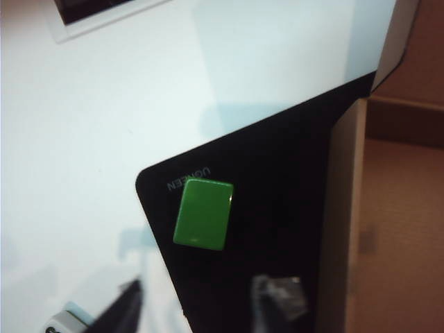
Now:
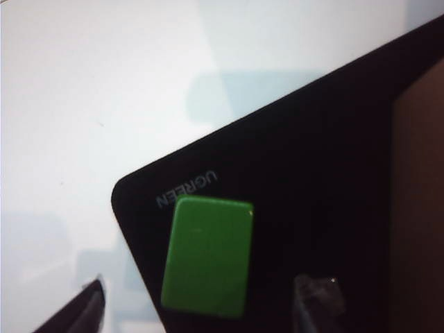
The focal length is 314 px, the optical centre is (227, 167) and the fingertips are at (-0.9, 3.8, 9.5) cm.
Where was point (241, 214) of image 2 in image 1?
[226, 190]
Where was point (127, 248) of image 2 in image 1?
[145, 215]
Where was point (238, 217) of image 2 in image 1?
[223, 192]
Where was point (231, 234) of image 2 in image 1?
[219, 202]
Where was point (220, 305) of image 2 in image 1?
[209, 242]
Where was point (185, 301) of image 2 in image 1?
[188, 239]
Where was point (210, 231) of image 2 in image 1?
[206, 199]
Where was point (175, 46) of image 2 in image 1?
[187, 83]
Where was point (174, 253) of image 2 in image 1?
[183, 211]
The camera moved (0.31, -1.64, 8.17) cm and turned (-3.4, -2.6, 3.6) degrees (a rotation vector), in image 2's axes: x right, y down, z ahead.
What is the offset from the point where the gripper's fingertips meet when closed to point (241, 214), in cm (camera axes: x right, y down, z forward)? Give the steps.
Match in image 1: (226, 190)
Lens distortion: small
With the camera's turn undone = (226, 190) rotated by (3.4, 2.6, -3.6) degrees = (241, 171)
Parallax in y = 171 − 214 = -43 px
Pixels from centre = 171 − 167 = 4 px
Depth = (focal length × move down − pixels from centre × move ahead) ÷ parallax = (314 × (-1.64) − 4 × 8.17) ÷ (-43) = (-514.96 − 32.68) ÷ (-43) = -547.64 ÷ (-43) = 12.7 cm
Right of the camera = (x − centre x) × depth ÷ focal length = (241 − 227) × 12.7 ÷ 314 = 0.6 cm
Down from the camera = (y − centre y) × depth ÷ focal length = (214 − 167) × 12.7 ÷ 314 = 1.9 cm
From the fingertips = (right, down, depth) − fingertips = (0.6, 1.9, 12.7) − (-0.9, 3.8, 9.5) = (1.5, -1.9, 3.2) cm
If I closed now, would that point be between the fingertips? no
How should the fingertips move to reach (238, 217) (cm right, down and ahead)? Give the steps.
Match in image 1: (223, 192)
Lens distortion: small
With the camera's turn undone = (223, 192) rotated by (3.4, 2.6, -3.6) degrees = (238, 173)
Parallax in y = 173 − 217 = -44 px
Pixels from centre = 173 − 167 = 6 px
Depth = (focal length × move down − pixels from centre × move ahead) ÷ parallax = (314 × (-1.64) − 6 × 8.17) ÷ (-44) = (-514.96 − 49.02) ÷ (-44) = -563.98 ÷ (-44) = 12.8 cm
Right of the camera = (x − centre x) × depth ÷ focal length = (238 − 227) × 12.8 ÷ 314 = 0.4 cm
Down from the camera = (y − centre y) × depth ÷ focal length = (217 − 167) × 12.8 ÷ 314 = 2.0 cm
From the fingertips = (right, down, depth) − fingertips = (0.4, 2.0, 12.8) − (-0.9, 3.8, 9.5) = (1.3, -1.8, 3.3) cm
If I closed now, would that point be between the fingertips? no
